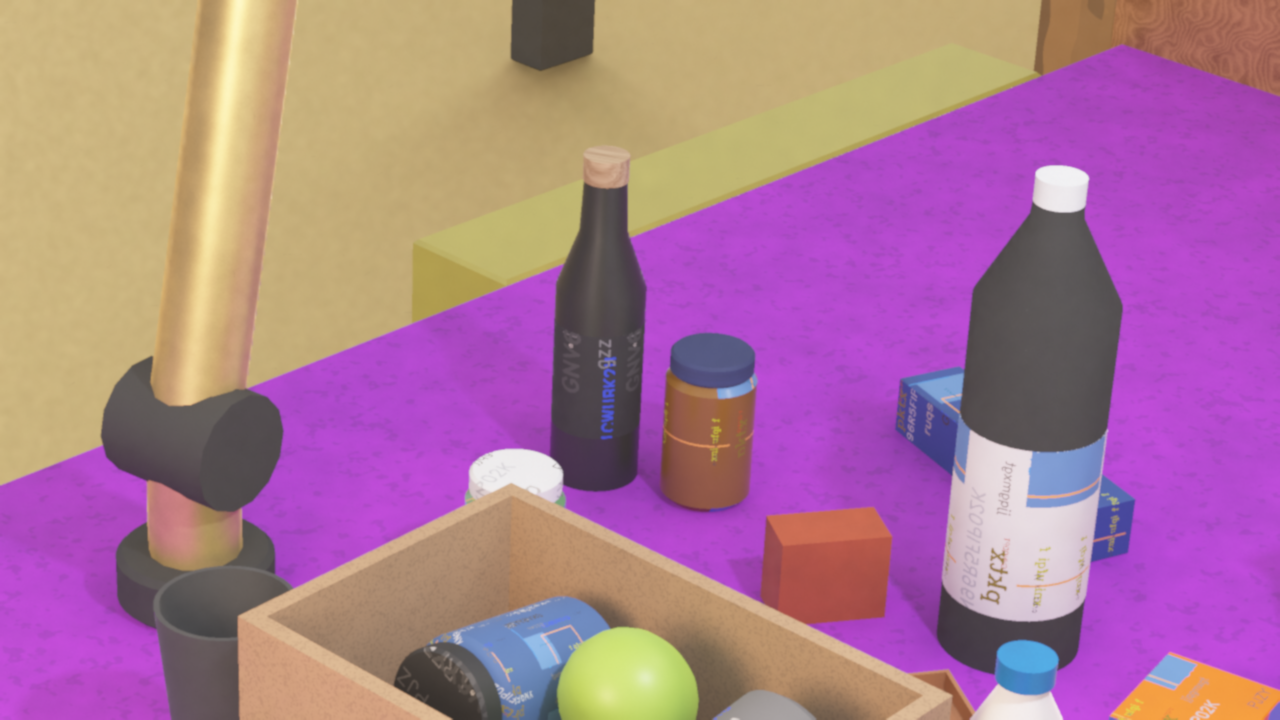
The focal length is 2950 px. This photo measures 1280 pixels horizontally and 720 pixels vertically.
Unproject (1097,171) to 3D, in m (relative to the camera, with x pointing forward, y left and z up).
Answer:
(2.506, -0.389, 0.160)

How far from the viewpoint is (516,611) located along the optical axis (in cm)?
154.5

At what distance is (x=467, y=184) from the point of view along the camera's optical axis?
4.577 metres

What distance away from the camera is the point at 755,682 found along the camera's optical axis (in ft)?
5.014

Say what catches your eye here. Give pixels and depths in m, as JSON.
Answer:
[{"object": "jar", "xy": [708, 422], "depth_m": 1.913}, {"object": "block", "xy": [826, 565], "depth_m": 1.812}]

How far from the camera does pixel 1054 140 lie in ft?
8.414

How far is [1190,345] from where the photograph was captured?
2.210 meters

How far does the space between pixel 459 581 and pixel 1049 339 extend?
1.203 ft

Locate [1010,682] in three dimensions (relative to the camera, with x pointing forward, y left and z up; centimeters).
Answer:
(144.5, -18.2, -15.8)

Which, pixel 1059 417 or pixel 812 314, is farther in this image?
pixel 812 314

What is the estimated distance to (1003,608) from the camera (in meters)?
1.765

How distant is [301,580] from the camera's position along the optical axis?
184.9 centimetres

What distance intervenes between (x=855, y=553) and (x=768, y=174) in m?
1.233

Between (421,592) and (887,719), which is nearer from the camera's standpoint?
(887,719)

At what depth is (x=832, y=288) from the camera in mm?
2272

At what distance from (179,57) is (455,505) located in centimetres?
319.5

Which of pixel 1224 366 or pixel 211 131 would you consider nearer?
pixel 211 131

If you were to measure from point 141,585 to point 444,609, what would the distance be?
263 millimetres
